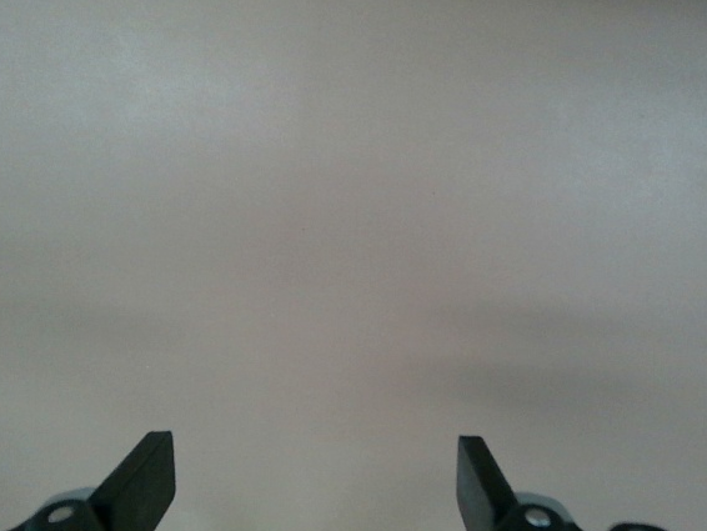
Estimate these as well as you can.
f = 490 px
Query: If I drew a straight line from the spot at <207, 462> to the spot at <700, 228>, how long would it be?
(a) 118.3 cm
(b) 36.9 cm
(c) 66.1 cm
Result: (c) 66.1 cm
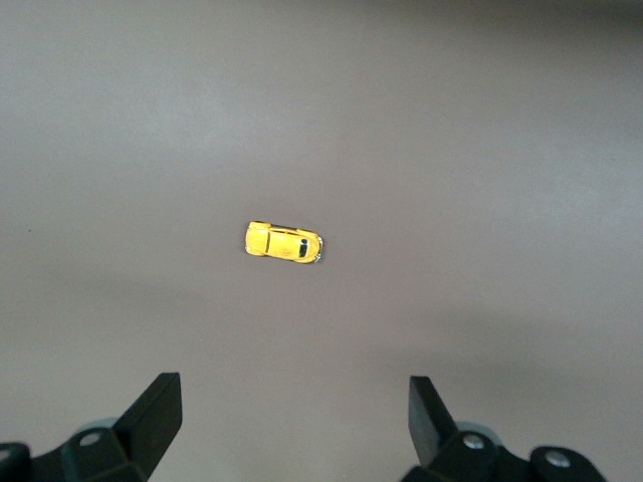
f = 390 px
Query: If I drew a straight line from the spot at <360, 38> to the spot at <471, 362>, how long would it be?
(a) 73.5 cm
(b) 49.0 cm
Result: (b) 49.0 cm
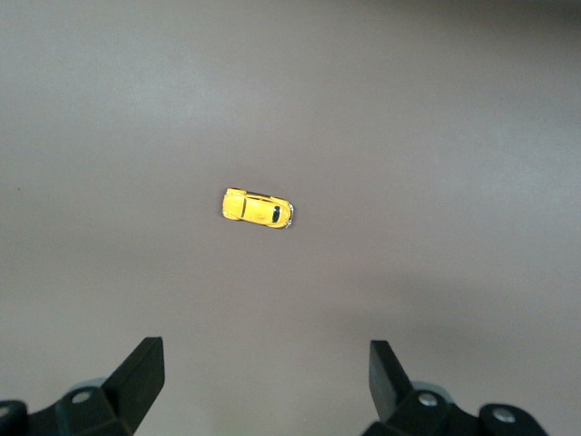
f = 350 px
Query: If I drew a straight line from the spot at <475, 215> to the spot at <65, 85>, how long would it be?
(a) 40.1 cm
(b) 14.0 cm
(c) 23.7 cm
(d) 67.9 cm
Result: (d) 67.9 cm
